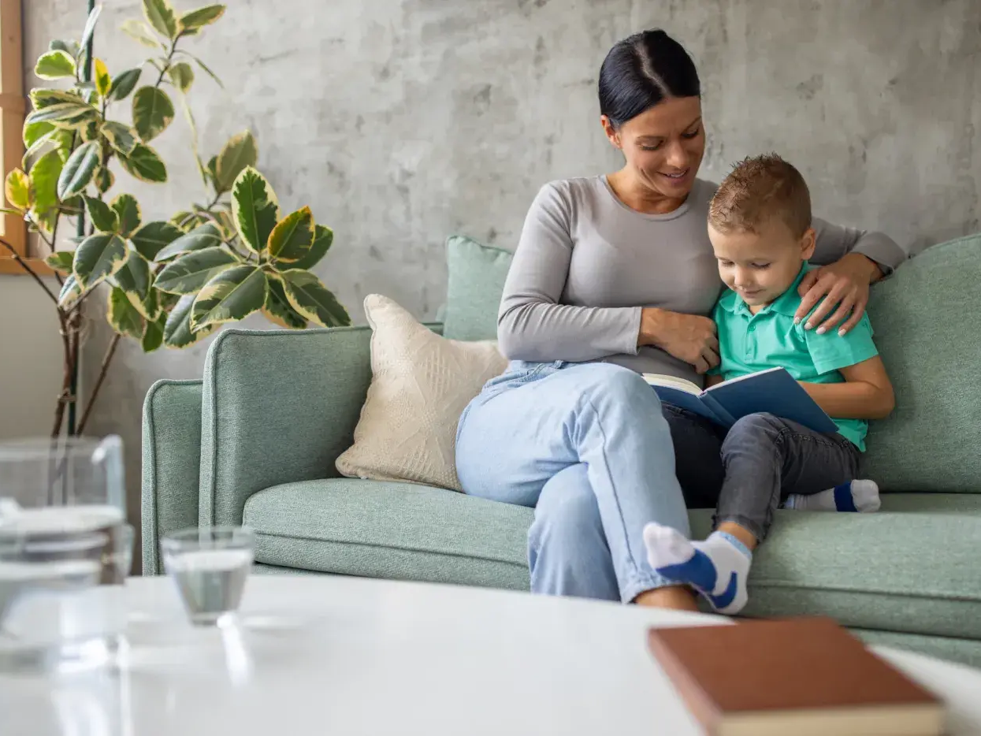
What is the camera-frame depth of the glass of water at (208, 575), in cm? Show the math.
Edge pixels: (207, 526), (207, 625)
Physical span across the view ≈ 8.4 cm
Span in pixels = 625 - 526 = 99 px
Focal length ≈ 960 px
Depth = focal length * physical span / span in pixels = 960 * 8.4 / 99 = 81.5 cm
